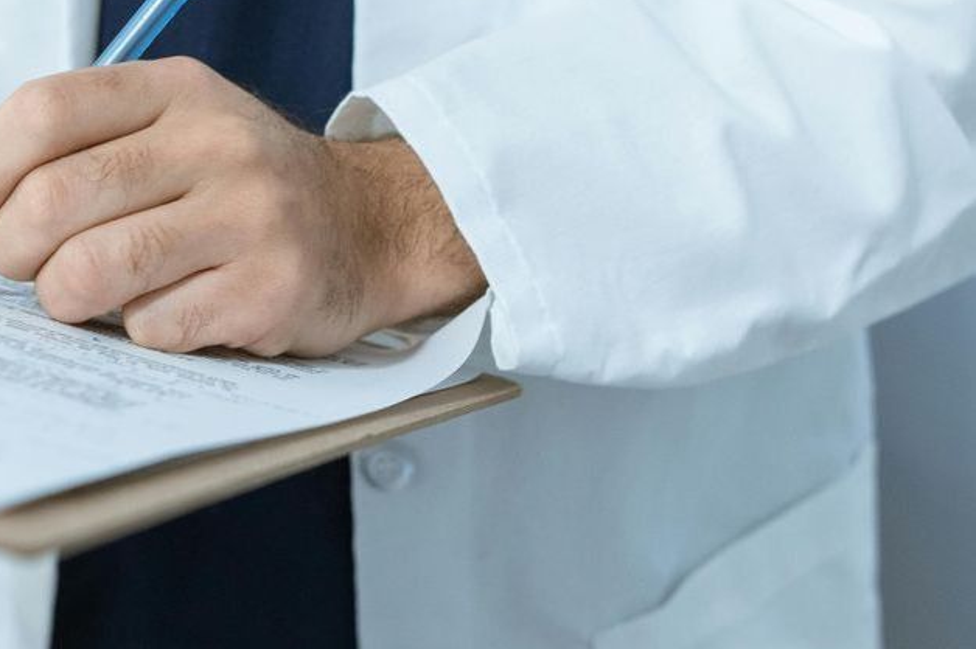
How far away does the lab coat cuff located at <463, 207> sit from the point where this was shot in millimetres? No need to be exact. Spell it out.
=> Six hundred twenty-eight millimetres.
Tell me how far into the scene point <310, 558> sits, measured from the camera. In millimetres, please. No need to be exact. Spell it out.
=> Seven hundred forty-three millimetres.
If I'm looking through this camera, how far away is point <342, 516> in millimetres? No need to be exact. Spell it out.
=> Seven hundred forty-two millimetres.
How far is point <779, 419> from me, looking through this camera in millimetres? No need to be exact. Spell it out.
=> Seven hundred seventy-one millimetres.
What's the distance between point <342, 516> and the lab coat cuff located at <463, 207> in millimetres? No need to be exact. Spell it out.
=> One hundred forty-six millimetres.
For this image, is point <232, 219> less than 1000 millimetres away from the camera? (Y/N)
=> Y.
